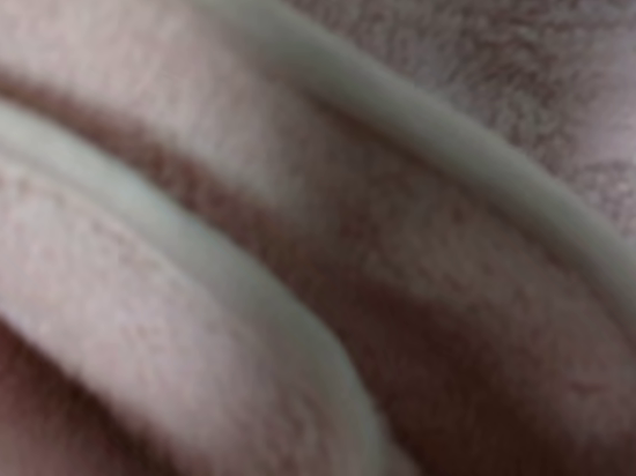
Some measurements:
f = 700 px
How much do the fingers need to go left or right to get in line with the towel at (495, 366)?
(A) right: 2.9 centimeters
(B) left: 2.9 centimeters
(A)
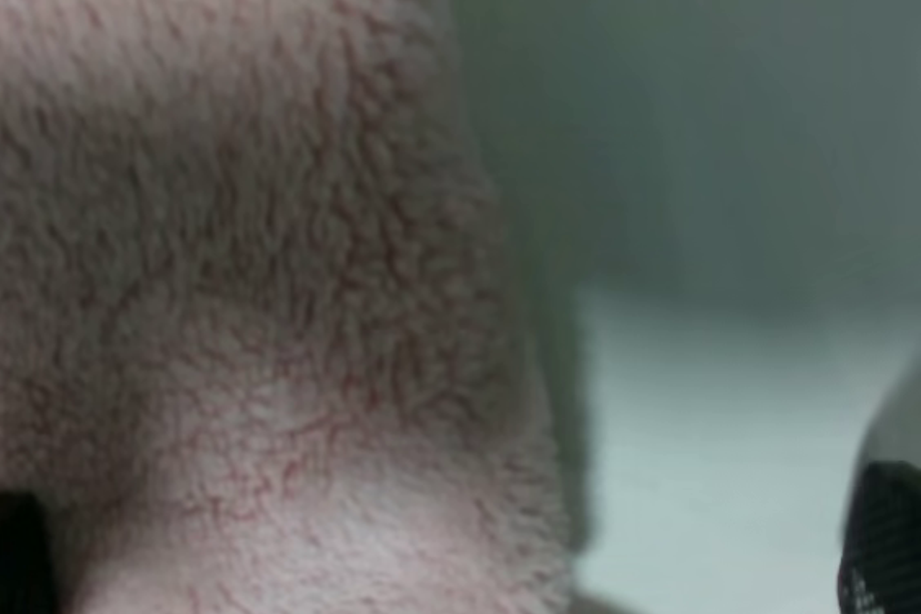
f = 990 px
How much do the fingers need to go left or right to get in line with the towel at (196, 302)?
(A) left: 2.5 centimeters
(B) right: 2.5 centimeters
(A)
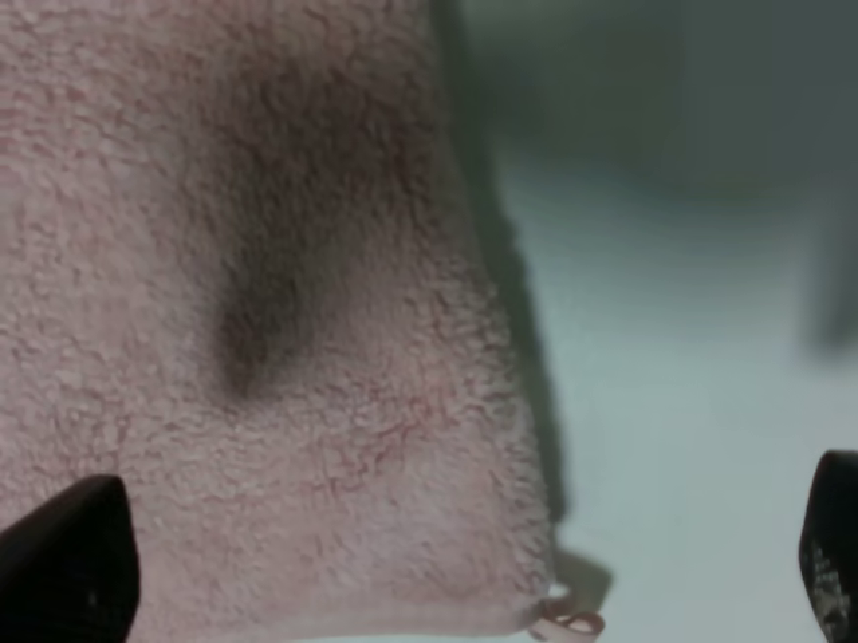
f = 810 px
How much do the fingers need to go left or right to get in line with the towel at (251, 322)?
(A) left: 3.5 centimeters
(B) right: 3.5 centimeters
(A)
